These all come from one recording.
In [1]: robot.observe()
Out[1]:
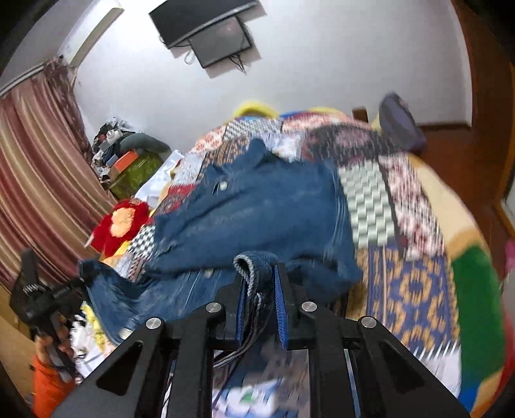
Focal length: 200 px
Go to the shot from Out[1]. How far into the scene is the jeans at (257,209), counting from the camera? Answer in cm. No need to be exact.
It's about 36 cm away.

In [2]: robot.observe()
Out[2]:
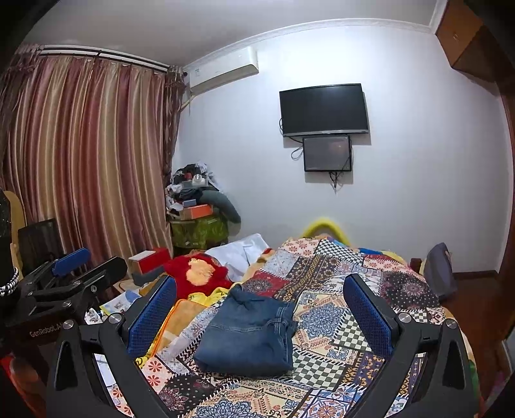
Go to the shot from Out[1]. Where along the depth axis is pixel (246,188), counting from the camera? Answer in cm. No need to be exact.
Roughly 40 cm.

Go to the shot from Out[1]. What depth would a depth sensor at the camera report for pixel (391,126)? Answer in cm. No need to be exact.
108 cm from the camera.

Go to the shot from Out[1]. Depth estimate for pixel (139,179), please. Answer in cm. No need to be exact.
Looks like 147 cm.

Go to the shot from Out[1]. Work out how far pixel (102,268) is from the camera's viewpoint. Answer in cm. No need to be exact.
Roughly 27 cm.

